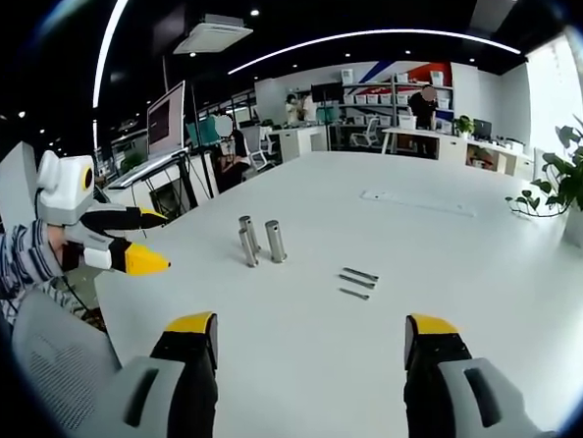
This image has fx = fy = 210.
- distance camera to the surface at (464, 160): 188 cm.
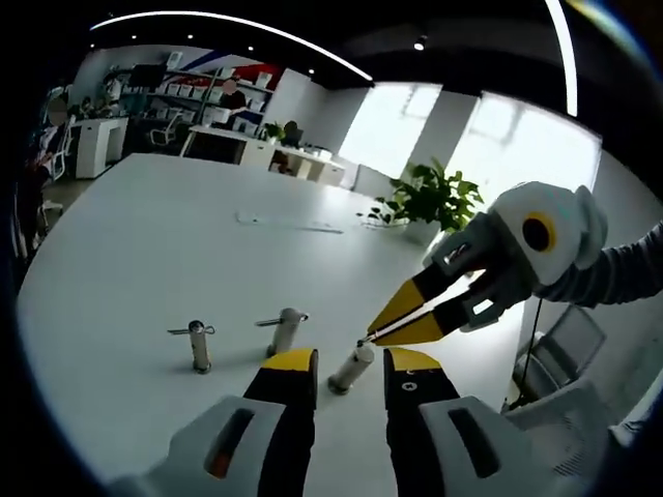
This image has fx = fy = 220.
- distance camera to the surface at (503, 397): 25 cm.
